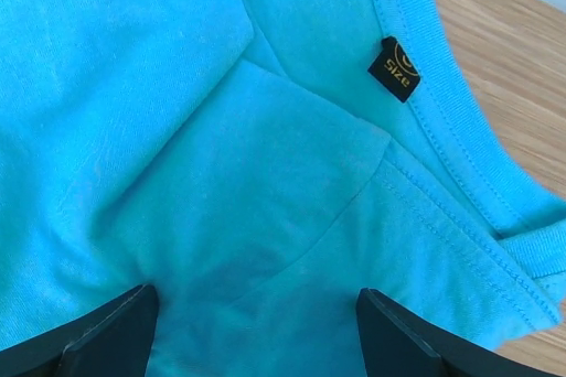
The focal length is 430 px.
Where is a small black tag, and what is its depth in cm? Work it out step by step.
Position in the image: (393, 68)
Opposite edges: (380, 54), (416, 87)
Size in pixels = √((416 − 380)² + (87 − 54)²) = 49 px
Real size ≈ 1.6 cm
Depth = focal length × real size ÷ size in pixels = 430 × 1.6 ÷ 49 = 14.0 cm
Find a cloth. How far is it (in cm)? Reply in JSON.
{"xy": [194, 140], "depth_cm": 14.2}
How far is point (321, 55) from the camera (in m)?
0.14
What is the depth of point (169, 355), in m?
0.15
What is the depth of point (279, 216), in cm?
14.7
